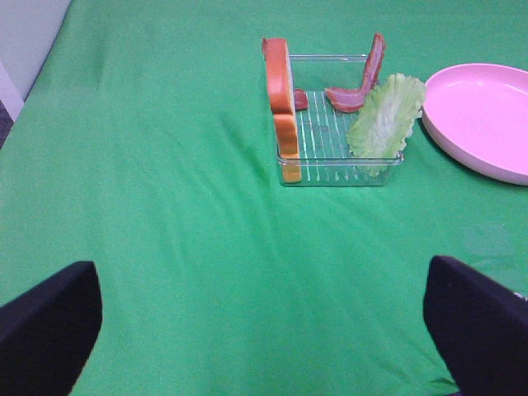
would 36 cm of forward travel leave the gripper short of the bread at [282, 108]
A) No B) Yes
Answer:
A
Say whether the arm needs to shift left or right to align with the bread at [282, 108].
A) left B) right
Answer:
B
